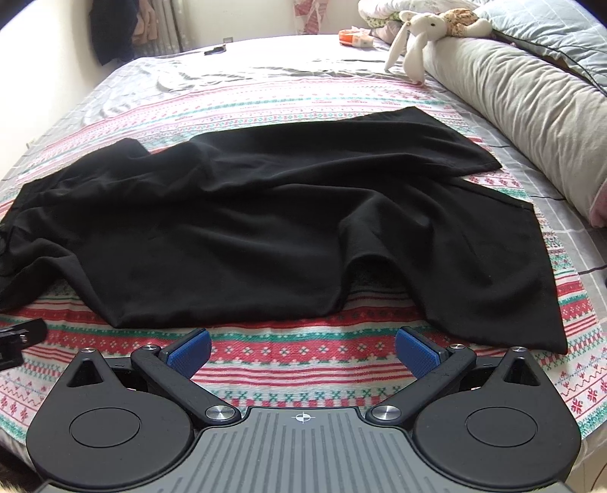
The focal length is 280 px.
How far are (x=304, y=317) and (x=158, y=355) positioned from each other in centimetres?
13.5

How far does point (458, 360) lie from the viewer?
0.253 ft

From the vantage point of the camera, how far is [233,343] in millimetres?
203

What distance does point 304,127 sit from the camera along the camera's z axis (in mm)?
357

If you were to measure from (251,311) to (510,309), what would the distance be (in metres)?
0.224

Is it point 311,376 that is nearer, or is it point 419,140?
point 311,376

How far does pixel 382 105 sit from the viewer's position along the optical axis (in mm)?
460

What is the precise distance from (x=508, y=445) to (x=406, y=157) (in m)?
0.320

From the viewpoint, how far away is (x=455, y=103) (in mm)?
497

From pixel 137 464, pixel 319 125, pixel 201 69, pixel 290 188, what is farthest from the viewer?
pixel 201 69

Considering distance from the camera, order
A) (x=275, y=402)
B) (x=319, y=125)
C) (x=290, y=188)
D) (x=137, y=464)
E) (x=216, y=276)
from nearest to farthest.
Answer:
1. (x=137, y=464)
2. (x=275, y=402)
3. (x=216, y=276)
4. (x=290, y=188)
5. (x=319, y=125)

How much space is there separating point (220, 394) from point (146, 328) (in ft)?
0.294

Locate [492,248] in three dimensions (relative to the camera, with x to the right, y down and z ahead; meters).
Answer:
(0.191, -0.014, 0.242)

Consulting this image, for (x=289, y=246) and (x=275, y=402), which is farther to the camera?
(x=289, y=246)

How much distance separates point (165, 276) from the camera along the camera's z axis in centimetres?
23.7

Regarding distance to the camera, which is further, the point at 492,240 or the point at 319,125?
the point at 319,125

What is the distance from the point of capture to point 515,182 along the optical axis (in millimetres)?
319

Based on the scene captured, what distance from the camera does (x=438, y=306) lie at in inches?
8.16

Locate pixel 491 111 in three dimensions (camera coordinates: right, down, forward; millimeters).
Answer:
(354, -288, 392)

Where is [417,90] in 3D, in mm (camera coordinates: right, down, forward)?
(262, -403, 535)

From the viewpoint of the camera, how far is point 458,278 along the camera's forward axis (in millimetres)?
222

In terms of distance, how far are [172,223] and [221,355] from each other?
6.28 inches

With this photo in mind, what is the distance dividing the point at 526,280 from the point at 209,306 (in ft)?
0.971
